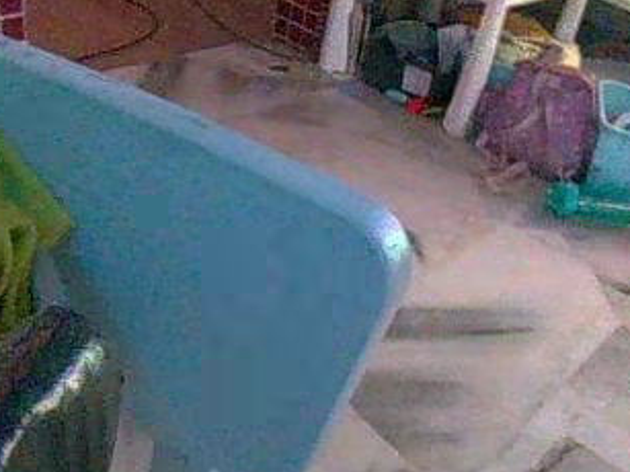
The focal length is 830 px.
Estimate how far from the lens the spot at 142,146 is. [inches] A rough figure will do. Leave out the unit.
16
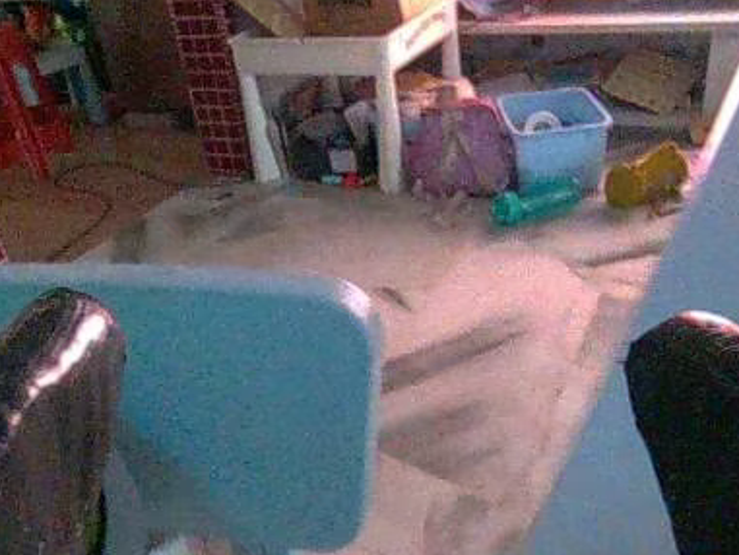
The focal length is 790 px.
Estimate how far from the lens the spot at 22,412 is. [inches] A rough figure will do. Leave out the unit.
3
